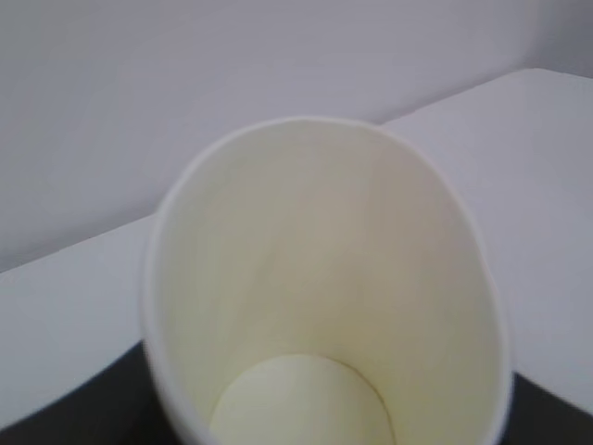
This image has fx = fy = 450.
In terms of distance to the camera, between pixel column 529, row 352 and pixel column 229, row 72 the larger belongs to pixel column 229, row 72.
Taking depth into account, pixel column 512, row 74 and pixel column 543, row 27 are 3 inches apart.
Measured point to point, pixel column 51, row 345 and pixel column 104, row 21 are 8 inches apart.
The vector from pixel column 529, row 352 to pixel column 173, row 31 has a length of 13 inches.
Looking at pixel column 173, row 31 and pixel column 543, row 27, what sits nearer the lens is pixel column 173, row 31.
The distance between the lens and pixel column 512, row 74 is 25 inches.
Looking through the camera, pixel column 104, row 21 is about 12 inches away.
